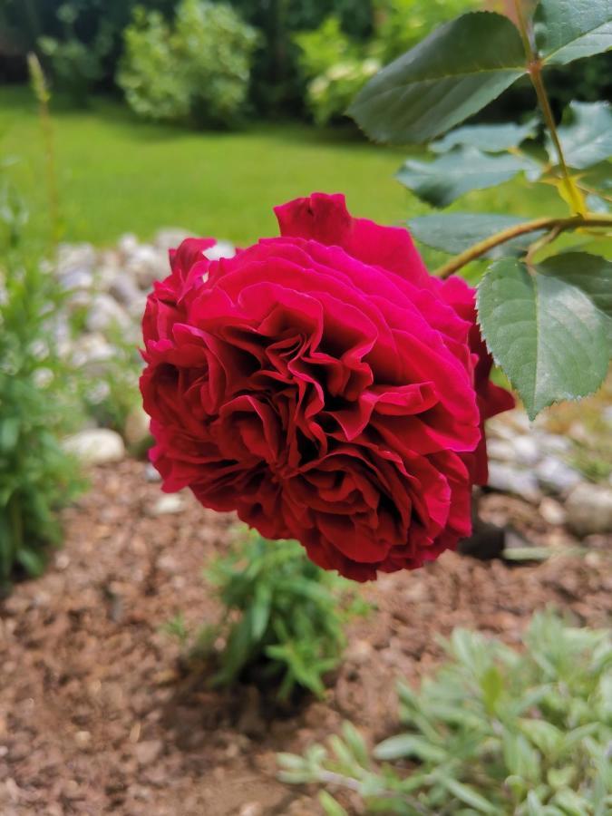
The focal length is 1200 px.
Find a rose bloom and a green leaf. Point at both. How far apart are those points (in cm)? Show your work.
Rose bloom: at (323, 389), depth ≈ 30.2 cm
Green leaf: at (441, 79), depth ≈ 32.0 cm
Offset across the image ≈ 8.9 cm
Depth offset = 32.0 − 30.2 = 1.8 cm
Total distance = √(offset across the image² + depth offset²) = √(8.9² + 1.8²) = 9.1 cm
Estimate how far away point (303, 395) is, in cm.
29.8
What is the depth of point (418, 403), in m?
0.29
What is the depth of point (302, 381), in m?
0.30
